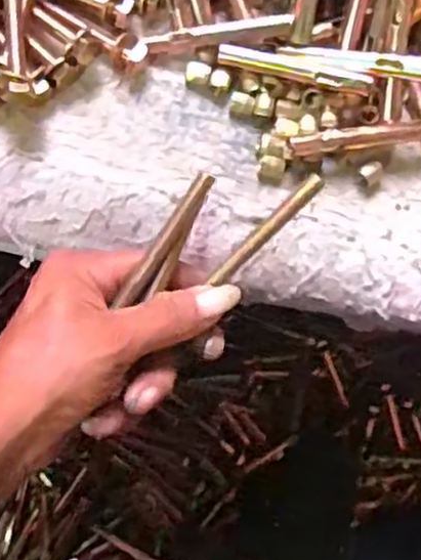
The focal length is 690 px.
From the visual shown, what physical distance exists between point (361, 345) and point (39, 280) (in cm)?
57.1

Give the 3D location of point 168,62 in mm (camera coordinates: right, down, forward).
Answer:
(-24, -129, 398)

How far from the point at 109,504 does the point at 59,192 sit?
0.44 metres

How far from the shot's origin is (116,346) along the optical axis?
305 mm

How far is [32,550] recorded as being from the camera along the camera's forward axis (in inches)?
28.49

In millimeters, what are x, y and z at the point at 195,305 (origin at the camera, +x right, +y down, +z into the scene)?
(-8, 11, 330)

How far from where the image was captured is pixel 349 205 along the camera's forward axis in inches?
15.73

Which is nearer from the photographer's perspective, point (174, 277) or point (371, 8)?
point (174, 277)

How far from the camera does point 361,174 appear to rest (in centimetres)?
40.0

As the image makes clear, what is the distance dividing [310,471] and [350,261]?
18.62 inches

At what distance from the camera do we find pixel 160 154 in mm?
385

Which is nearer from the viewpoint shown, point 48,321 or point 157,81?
point 48,321

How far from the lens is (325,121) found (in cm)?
39.6

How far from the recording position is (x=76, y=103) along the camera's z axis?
1.254 feet

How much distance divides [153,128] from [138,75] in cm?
3.3

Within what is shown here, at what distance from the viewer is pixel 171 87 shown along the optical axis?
1.287 ft

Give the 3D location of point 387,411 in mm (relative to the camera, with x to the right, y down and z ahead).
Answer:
(197, 143, 854)

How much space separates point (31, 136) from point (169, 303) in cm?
12.9

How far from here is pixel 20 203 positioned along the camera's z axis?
36.3 centimetres

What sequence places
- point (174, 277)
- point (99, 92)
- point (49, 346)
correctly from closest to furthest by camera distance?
point (49, 346)
point (174, 277)
point (99, 92)

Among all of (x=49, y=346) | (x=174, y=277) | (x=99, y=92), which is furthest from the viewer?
(x=99, y=92)

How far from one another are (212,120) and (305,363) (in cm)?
45.1

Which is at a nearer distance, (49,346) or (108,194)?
(49,346)
